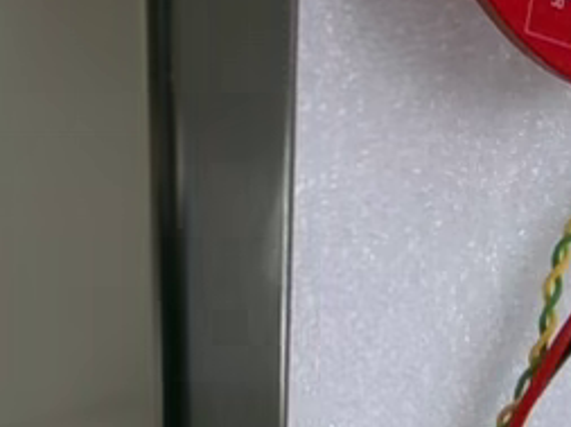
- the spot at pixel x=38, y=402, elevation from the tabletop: 0.000 m
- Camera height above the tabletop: 0.118 m
